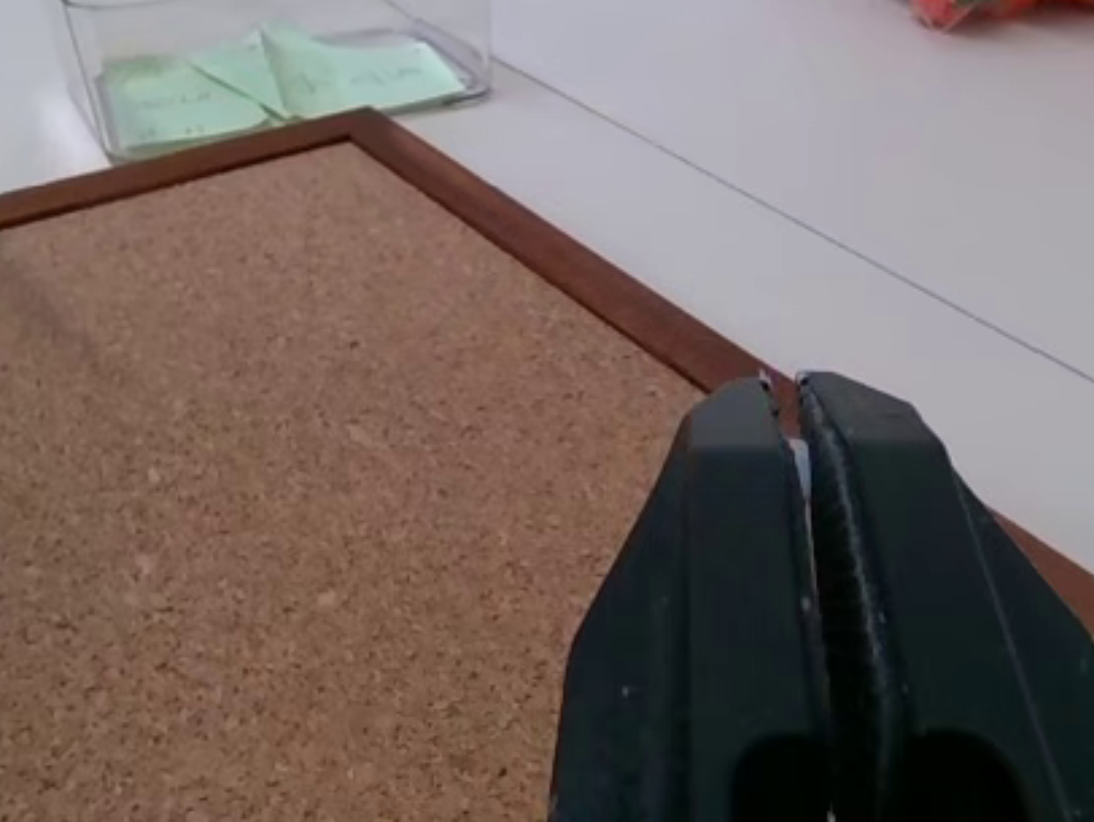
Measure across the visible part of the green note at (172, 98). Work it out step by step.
Physical span ≈ 4.0 cm
Opposite edges: (110, 109), (232, 89)
Span in the image = √((232 − 110)² + (109 − 89)²) = 124 px
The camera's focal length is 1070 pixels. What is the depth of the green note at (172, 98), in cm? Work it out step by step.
Depth = focal length × physical span ÷ span in the image = 1070 × 4.0 ÷ 124 = 34.5 cm
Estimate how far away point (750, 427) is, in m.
0.08
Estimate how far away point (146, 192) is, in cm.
31.6
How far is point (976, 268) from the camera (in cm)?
33.4
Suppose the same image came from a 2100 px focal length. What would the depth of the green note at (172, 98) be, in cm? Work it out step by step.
Depth = focal length × physical span ÷ span in the image = 2100 × 4.0 ÷ 124 = 67.7 cm
